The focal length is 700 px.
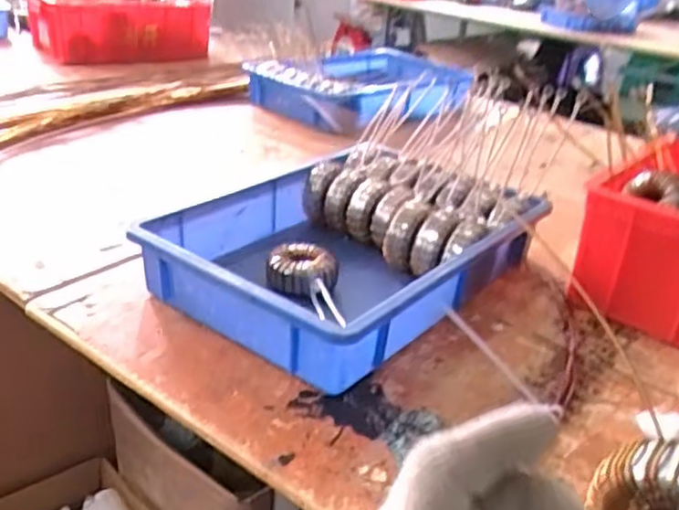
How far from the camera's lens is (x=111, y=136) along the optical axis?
1.182 metres

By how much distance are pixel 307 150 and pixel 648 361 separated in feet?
2.217

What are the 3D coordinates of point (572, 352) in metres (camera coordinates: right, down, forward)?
(0.234, 0.097, 0.703)

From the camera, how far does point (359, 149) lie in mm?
929

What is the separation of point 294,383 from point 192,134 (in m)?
0.705

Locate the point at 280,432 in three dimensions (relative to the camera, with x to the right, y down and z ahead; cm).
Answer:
(-4.9, 14.7, 58.0)

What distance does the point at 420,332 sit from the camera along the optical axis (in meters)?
0.698

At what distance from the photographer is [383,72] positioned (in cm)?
153.4

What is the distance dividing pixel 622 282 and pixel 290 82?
30.45 inches

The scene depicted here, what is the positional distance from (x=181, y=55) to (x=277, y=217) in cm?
100.4

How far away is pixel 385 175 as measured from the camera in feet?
2.917

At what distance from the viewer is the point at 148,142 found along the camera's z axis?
1160mm

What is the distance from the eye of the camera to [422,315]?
67.2 centimetres

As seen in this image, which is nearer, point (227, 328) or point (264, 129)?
point (227, 328)

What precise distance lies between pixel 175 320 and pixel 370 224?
263 millimetres

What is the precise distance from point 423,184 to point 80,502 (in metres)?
0.731

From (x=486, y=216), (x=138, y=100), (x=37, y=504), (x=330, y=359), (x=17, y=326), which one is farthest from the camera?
(x=138, y=100)

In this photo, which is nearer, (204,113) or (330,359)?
(330,359)

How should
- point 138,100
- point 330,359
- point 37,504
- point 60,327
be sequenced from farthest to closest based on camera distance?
point 138,100, point 37,504, point 60,327, point 330,359

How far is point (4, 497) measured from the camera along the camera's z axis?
1.027 m

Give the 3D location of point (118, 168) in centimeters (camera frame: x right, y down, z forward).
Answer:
(-34.3, -13.4, 108.7)

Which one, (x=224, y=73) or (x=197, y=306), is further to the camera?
(x=224, y=73)

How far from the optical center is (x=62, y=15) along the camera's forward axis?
1.582 m
